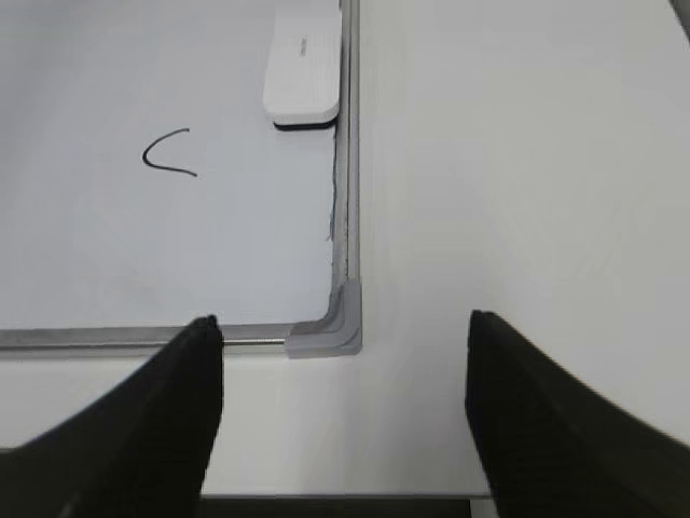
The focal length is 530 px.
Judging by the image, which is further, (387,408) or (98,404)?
(387,408)

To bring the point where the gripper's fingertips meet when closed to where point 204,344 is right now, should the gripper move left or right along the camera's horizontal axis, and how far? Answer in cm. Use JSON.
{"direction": "left", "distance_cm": 2.7}

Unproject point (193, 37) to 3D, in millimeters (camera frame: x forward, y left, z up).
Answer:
(524, 151, 199)

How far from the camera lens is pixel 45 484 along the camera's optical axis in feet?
0.208

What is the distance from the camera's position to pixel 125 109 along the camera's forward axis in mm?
474

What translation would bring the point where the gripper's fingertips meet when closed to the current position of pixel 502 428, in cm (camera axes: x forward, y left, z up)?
(-2.4, -3.0, -0.9)

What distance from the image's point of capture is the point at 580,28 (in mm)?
490

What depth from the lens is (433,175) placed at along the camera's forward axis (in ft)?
1.355

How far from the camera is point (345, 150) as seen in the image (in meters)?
0.418

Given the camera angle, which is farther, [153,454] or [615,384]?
[615,384]

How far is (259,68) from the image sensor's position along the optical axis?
48.8cm

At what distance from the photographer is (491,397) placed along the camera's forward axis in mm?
102

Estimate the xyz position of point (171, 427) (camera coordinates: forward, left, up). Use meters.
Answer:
(0.090, 0.030, -0.032)

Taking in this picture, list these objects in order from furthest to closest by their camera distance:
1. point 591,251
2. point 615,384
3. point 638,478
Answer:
point 591,251 → point 615,384 → point 638,478

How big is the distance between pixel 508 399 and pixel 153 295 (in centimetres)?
31.9

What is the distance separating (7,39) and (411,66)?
0.420 metres

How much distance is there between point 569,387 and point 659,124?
411 millimetres

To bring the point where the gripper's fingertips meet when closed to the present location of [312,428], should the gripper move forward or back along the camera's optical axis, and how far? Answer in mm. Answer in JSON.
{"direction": "forward", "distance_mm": 195}

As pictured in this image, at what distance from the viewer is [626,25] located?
48.7cm

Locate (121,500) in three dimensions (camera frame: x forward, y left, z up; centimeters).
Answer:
(7.0, 3.0, -3.4)

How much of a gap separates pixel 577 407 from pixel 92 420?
7.2 cm

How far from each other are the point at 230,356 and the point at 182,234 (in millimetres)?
104

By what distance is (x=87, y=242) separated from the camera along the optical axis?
398 mm

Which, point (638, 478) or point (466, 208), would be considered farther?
point (466, 208)

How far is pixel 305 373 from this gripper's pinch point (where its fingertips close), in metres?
0.222

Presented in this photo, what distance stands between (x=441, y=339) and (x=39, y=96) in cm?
42.9

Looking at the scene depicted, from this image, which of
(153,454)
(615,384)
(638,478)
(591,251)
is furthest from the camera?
(591,251)
